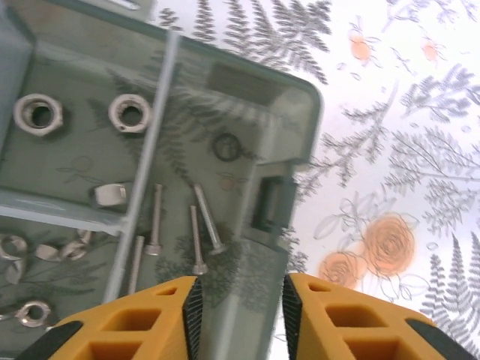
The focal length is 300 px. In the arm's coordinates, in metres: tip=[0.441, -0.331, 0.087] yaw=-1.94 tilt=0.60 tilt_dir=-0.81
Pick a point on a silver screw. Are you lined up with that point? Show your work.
Silver screw: pixel (219, 247)
Going straight down, the gripper lands at: (207, 257)
Error right in the image ≈ 0.007 m
Error up in the image ≈ 0.005 m
Image right, in the arm's axes = (cos(yaw), sin(yaw)) = (cos(-1.94), sin(-1.94)) = (-0.361, -0.933)
Image up, in the arm's axes = (-sin(yaw), cos(yaw)) = (0.933, -0.361)
Move = error right × image right + error up × image up = 0.007 × (-0.361, -0.933) + 0.005 × (0.933, -0.361) = (0.002, -0.008) m
New position = tip + move = (0.441, -0.331) + (0.002, -0.008) = (0.443, -0.339) m
Distance to move = √(0.002² + (-0.008)²) = 0.008 m
Lined up (within 0.02 m)? 0.008 < 0.02, so yes
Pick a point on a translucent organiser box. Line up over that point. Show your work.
Translucent organiser box: pixel (234, 123)
Going straight down, the gripper lands at: (207, 257)
Error right in the image ≈ 0.016 m
Error up in the image ≈ 0.074 m
Image right, in the arm's axes = (cos(yaw), sin(yaw)) = (cos(-1.94), sin(-1.94)) = (-0.361, -0.933)
Image up, in the arm's axes = (-sin(yaw), cos(yaw)) = (0.933, -0.361)
Move = error right × image right + error up × image up = 0.016 × (-0.361, -0.933) + 0.074 × (0.933, -0.361) = (0.063, -0.042) m
New position = tip + move = (0.441, -0.331) + (0.063, -0.042) = (0.504, -0.373) m
Distance to move = √(0.063² + (-0.042)²) = 0.076 m
Already lined up (within 0.02 m)? 0.076 ≥ 0.02, so no
